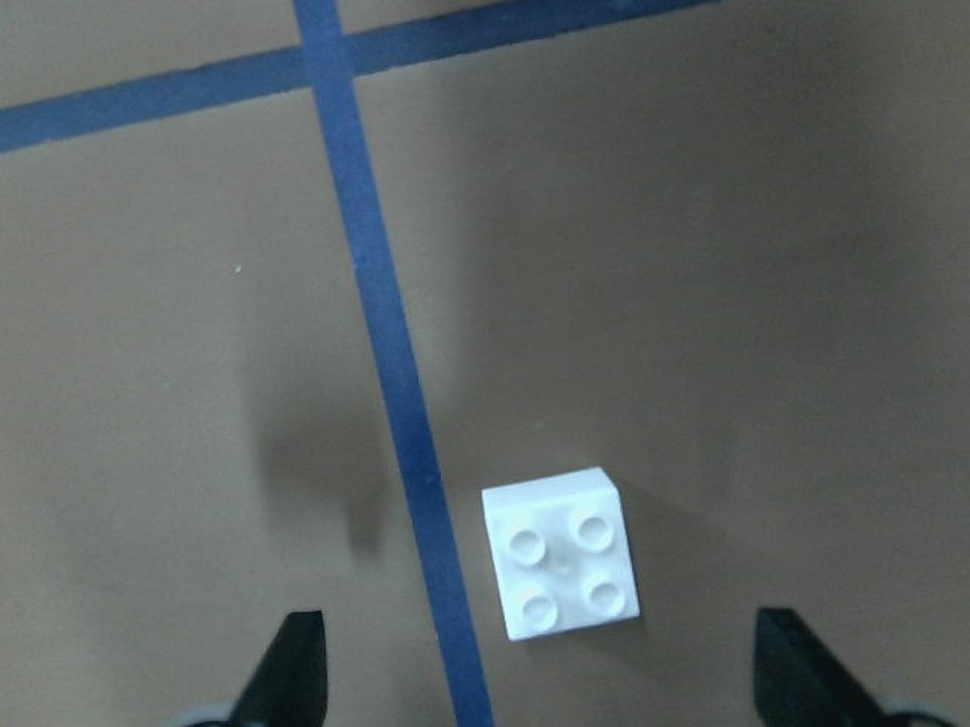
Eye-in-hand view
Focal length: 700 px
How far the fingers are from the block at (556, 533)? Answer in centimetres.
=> 1.9 cm.
